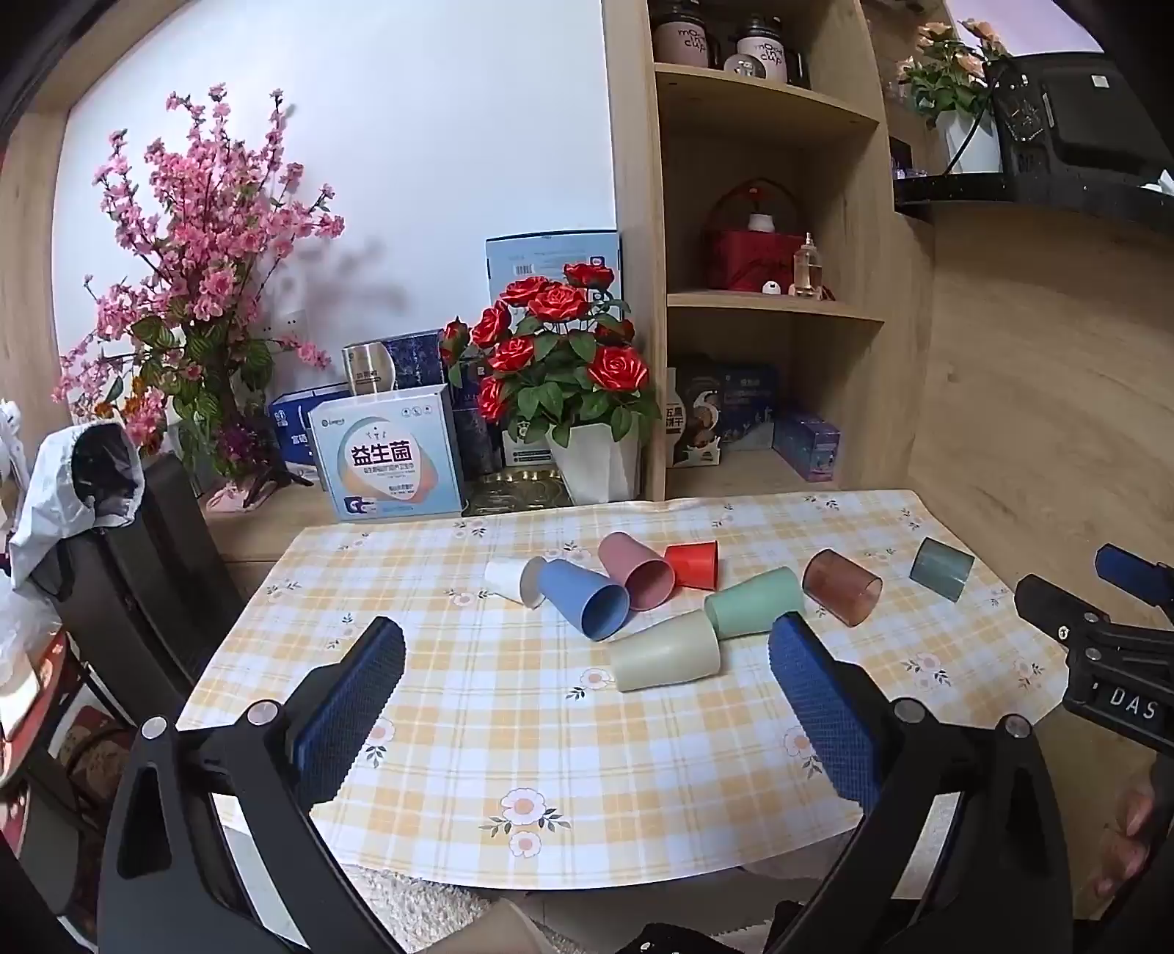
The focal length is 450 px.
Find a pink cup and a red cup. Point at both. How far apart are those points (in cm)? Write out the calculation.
Pink cup: at (635, 573), depth: about 57.8 cm
Red cup: at (695, 562), depth: about 55.6 cm
Gap across the image: about 7.5 cm
Depth gap = 57.8 - 55.6 = 2.2 cm
Straight-line distance = sqrt(gap across the image^2 + depth gap^2) = sqrt(7.5^2 + 2.2^2) = 7.8 cm
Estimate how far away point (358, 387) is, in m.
0.836
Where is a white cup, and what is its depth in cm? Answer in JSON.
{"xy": [515, 579], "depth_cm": 53.7}
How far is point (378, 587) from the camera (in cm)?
60.9
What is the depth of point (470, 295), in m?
0.936
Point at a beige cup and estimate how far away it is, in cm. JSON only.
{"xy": [664, 652], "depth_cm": 41.7}
